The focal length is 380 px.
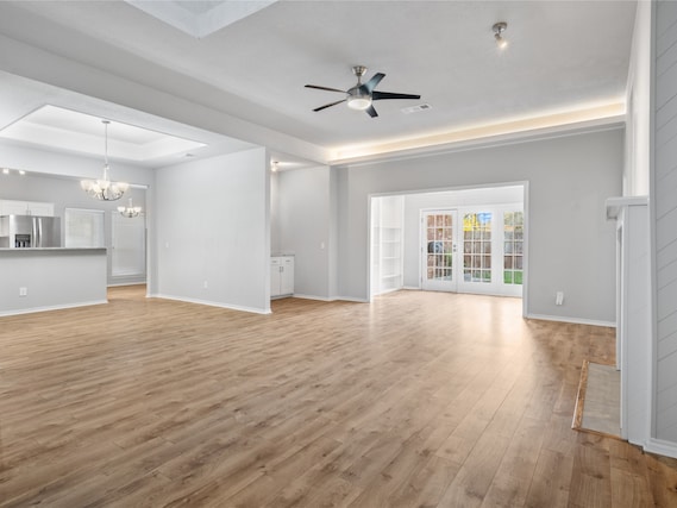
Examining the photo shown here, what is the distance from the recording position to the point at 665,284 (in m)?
2.04

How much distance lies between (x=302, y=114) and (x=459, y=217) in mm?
4846

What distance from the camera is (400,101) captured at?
509 centimetres

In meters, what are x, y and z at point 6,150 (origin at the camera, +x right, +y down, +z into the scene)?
(-5.52, -1.72, 6.47)

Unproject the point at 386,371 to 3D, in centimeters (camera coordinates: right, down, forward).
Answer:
(43, 105, 344)

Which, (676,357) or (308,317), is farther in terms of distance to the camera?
(308,317)

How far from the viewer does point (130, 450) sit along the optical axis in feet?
7.01

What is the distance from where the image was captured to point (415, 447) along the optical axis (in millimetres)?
2152

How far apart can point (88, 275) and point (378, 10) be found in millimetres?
6777

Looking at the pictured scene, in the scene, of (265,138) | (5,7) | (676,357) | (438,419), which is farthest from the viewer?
(265,138)

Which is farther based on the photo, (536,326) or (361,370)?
(536,326)

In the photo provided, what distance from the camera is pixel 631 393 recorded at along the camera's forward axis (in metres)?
2.19

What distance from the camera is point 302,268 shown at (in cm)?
809

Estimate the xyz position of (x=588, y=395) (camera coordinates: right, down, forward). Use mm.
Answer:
(1893, 1073, 2895)

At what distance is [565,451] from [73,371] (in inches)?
152

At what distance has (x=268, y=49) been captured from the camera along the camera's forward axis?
3756 mm

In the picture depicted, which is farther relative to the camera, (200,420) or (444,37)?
(444,37)

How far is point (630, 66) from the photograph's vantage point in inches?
154

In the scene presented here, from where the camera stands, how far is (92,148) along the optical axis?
22.9ft

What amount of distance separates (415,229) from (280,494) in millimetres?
8254

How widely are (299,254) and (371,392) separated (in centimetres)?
539

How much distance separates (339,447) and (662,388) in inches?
69.7

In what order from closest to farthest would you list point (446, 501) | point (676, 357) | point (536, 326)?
point (446, 501) → point (676, 357) → point (536, 326)
